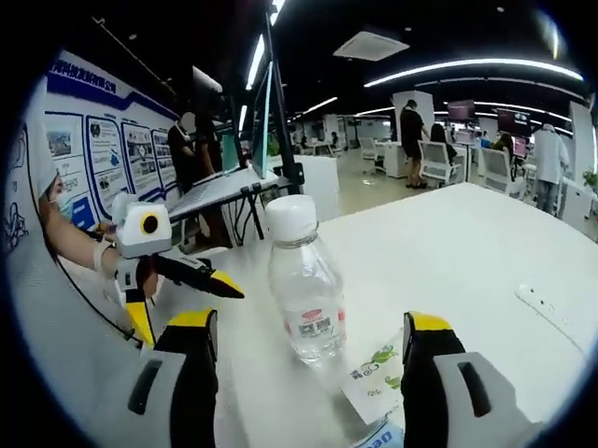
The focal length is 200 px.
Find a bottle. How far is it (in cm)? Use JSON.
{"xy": [306, 282], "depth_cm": 12.3}
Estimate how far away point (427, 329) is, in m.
0.076
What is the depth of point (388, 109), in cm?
461.9
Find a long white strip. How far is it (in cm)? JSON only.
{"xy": [391, 77], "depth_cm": 341.2}
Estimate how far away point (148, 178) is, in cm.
203.6
